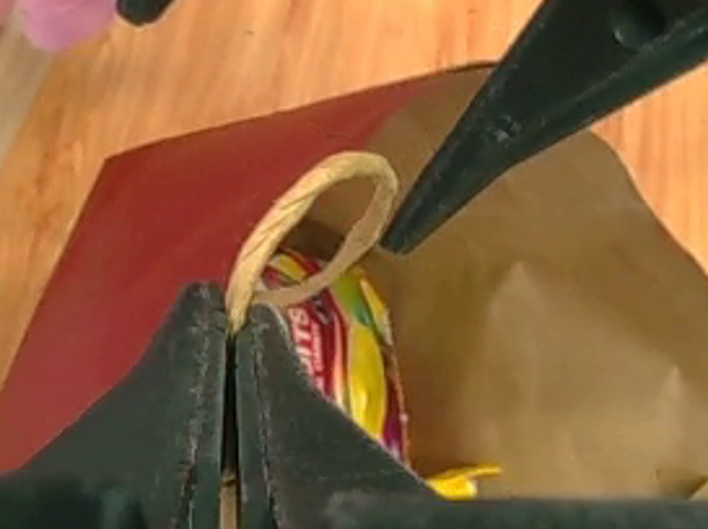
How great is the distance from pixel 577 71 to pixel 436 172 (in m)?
0.037

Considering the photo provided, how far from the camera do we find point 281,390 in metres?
0.105

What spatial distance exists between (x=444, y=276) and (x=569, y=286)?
61 millimetres

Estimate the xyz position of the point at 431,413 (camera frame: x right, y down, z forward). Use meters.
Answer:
(0.033, 0.066, 0.465)

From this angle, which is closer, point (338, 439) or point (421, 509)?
point (421, 509)

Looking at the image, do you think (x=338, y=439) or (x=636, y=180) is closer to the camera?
(x=338, y=439)

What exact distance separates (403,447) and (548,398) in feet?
0.214

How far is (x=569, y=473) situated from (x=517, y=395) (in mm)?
37

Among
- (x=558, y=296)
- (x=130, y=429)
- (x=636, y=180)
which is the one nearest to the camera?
(x=130, y=429)

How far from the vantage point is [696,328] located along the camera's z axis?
390 millimetres

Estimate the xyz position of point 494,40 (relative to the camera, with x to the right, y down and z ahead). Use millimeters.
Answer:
(83, -135, 615)

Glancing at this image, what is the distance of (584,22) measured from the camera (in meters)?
0.156

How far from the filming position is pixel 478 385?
1.481ft

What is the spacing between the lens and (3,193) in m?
0.541

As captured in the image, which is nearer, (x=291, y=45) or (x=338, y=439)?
(x=338, y=439)

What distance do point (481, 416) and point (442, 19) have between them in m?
0.271

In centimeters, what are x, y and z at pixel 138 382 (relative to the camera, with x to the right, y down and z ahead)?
(-2.2, 1.2, 10.4)

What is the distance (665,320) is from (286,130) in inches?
6.32

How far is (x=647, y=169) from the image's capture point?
594mm

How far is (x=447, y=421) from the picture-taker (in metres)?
0.459

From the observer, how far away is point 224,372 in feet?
0.374

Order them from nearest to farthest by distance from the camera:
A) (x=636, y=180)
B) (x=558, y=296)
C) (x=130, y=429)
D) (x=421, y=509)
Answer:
(x=421, y=509)
(x=130, y=429)
(x=558, y=296)
(x=636, y=180)

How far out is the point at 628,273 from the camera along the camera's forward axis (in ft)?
1.273
